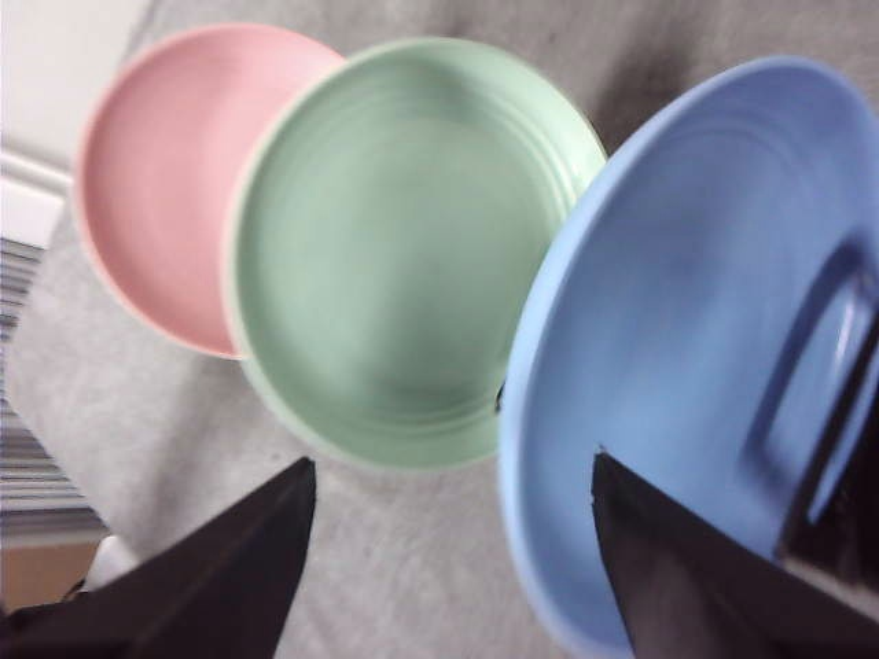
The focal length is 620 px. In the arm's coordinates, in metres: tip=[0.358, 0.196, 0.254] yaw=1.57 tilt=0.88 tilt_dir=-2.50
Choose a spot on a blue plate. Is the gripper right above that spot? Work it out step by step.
Blue plate: at (687, 331)
Spot straight below the gripper: (532, 483)
Gap right in the picture ≈ 0.017 m
Gap up in the picture ≈ 0.057 m
Picture right, in the arm's axes = (cos(yaw), sin(yaw)) = (cos(1.57), sin(1.57)) = (0.001, 1.000)
Picture up, in the arm's axes = (-sin(yaw), cos(yaw)) = (-1.000, 0.001)
Move = gap right * picture right + gap up * picture up = 0.017 * (0.001, 1.000) + 0.057 * (-1.000, 0.001) = (-0.057, 0.017) m
Target = tip + move = (0.358, 0.196) + (-0.057, 0.017) = (0.301, 0.213) m
Length of the move = sqrt((-0.057)^2 + 0.017^2) = 0.059 m
Lined up (within 0.02 m)? 0.059 >= 0.02, so no
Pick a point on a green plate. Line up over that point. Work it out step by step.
Green plate: at (400, 247)
Spot straight below the gripper: (532, 483)
Gap right in the picture ≈ -0.107 m
Gap up in the picture ≈ 0.116 m
Picture right, in the arm's axes = (cos(yaw), sin(yaw)) = (cos(1.57), sin(1.57)) = (0.001, 1.000)
Picture up, in the arm's axes = (-sin(yaw), cos(yaw)) = (-1.000, 0.001)
Move = gap right * picture right + gap up * picture up = -0.107 * (0.001, 1.000) + 0.116 * (-1.000, 0.001) = (-0.116, -0.107) m
Target = tip + move = (0.358, 0.196) + (-0.116, -0.107) = (0.242, 0.089) m
Length of the move = sqrt((-0.116)^2 + (-0.107)^2) = 0.158 m
Already lined up (within 0.02 m)? 0.158 >= 0.02, so no
